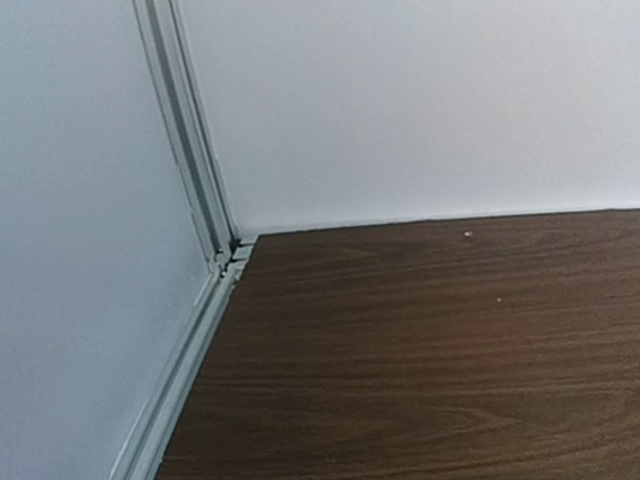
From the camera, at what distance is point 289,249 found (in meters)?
0.441

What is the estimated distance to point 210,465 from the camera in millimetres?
241

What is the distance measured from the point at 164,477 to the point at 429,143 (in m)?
0.356

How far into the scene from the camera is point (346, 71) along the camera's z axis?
41.5 centimetres

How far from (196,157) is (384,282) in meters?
0.223

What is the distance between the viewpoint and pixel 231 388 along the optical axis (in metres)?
0.294

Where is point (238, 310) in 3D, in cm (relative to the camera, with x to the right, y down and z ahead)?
(-6.5, 5.6, 37.1)

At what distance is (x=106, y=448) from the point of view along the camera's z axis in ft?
0.841

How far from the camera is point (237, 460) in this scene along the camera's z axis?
241 millimetres

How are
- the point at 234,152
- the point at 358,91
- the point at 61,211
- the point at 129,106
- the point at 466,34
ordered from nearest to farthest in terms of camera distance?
the point at 61,211
the point at 129,106
the point at 466,34
the point at 358,91
the point at 234,152

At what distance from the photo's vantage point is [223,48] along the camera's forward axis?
1.382ft

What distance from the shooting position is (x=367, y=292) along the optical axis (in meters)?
0.361

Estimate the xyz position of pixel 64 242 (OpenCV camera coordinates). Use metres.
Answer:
(-0.156, 0.000, 0.264)

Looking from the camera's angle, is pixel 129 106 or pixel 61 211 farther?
pixel 129 106

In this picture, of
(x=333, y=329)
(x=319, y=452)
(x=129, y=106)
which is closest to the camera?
(x=319, y=452)

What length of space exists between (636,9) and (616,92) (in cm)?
8.5

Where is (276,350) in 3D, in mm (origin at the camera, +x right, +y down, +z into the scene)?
(-30, 76, 320)

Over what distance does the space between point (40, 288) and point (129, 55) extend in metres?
0.217

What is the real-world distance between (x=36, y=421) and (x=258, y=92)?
0.340 m

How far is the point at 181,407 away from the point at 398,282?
18.6cm

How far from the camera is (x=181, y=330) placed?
1.206 feet

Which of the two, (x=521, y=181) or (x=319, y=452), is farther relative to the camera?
(x=521, y=181)
